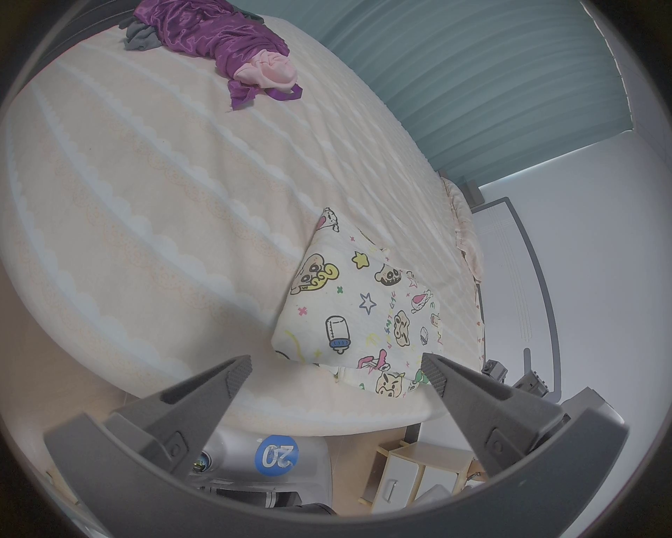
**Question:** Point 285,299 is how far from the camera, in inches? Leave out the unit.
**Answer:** 7.0

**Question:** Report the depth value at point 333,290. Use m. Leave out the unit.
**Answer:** 0.168

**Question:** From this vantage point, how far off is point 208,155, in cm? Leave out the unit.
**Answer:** 15.2

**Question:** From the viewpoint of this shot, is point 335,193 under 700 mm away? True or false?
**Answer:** True.

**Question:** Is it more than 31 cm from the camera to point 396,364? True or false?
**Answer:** False.

